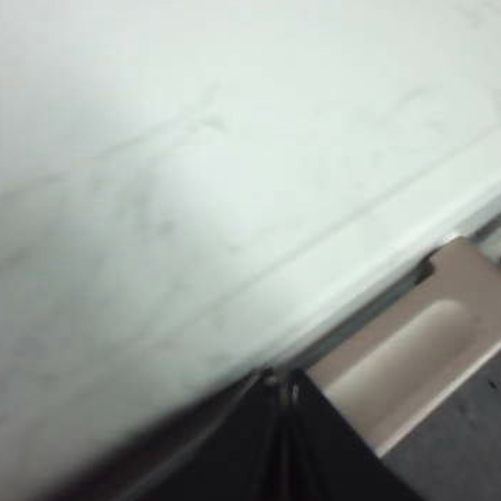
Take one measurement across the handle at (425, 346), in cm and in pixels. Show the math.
Actual span ≈ 2.3 cm
Edges: (389, 306), (461, 386)
Apparent span = √((461 − 389)² + (386 − 306)²) = 108 px
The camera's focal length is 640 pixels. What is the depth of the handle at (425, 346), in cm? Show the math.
Depth = focal length × actual span / apparent span = 640 × 2.3 / 108 = 13.6 cm
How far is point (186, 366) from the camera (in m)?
0.116
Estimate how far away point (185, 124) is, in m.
0.142
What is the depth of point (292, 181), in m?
0.140
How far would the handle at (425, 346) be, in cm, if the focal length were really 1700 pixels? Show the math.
Depth = focal length × actual span / apparent span = 1700 × 2.3 / 108 = 36.2 cm
